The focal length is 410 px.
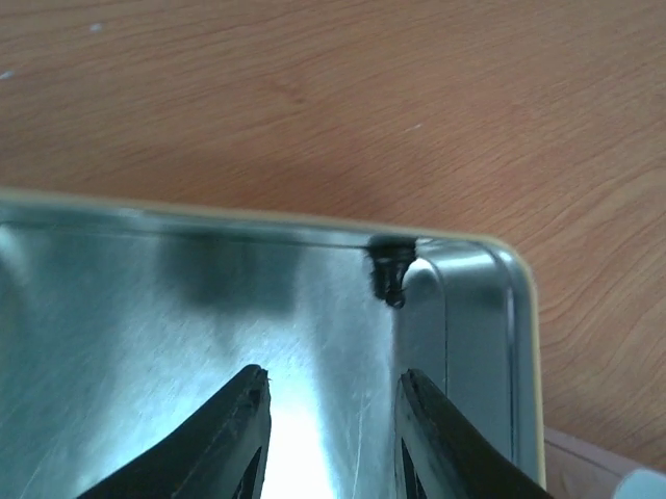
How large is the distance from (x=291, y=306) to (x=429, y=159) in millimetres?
91

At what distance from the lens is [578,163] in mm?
210

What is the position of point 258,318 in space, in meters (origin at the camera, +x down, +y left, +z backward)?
(0.027, 0.028, -0.154)

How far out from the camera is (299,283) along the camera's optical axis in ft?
0.525

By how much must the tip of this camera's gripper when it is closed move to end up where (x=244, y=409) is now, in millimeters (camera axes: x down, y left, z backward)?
(-4, 17, 23)

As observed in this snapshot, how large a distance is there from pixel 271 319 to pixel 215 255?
0.032 m

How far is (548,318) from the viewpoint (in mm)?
194

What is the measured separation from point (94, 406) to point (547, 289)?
0.646ft

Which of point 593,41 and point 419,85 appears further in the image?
point 593,41

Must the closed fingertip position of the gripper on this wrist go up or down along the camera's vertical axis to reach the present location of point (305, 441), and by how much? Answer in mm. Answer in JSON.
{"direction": "down", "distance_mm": 41}

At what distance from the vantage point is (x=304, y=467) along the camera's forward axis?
0.500 ft

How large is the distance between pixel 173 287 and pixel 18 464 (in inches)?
2.82

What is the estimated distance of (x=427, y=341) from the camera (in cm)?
17.2

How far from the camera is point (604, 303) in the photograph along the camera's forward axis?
0.670 feet

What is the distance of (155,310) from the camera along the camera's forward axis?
14.5 cm

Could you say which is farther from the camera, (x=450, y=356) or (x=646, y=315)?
(x=646, y=315)

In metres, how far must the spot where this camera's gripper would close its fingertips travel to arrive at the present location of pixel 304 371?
0.064

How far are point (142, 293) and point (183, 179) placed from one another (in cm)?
4.5

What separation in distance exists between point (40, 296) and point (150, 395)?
0.163 ft

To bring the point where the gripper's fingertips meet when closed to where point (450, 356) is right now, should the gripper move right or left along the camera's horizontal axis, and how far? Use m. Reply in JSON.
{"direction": "right", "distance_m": 0.047}

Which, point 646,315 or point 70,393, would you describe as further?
point 646,315

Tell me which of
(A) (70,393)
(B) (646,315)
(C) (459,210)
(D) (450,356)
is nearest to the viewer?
(A) (70,393)

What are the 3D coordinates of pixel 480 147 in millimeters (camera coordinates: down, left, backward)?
(-48, -71, -194)

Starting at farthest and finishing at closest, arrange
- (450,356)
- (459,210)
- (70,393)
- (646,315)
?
(646,315) > (459,210) > (450,356) > (70,393)

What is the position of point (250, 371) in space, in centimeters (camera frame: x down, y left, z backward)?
(2.6, 1.7, -8.4)

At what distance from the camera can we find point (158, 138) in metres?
0.154

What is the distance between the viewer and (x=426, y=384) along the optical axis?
8.1 centimetres
